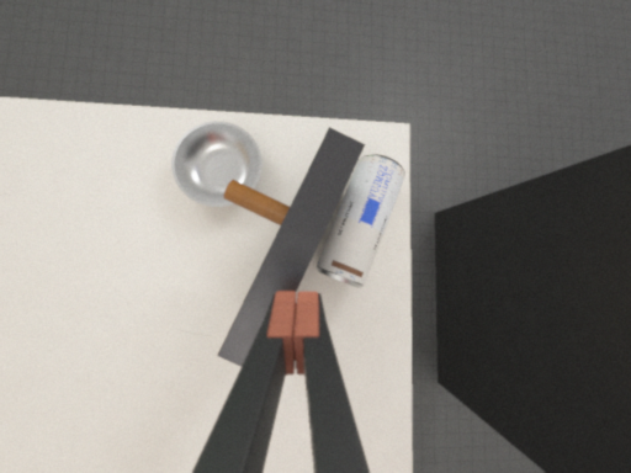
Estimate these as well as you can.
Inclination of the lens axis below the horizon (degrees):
83 degrees
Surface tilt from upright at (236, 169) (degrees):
90 degrees
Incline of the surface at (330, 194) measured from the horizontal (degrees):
0 degrees
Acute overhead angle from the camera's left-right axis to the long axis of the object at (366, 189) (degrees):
68 degrees
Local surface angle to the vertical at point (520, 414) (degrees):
0 degrees
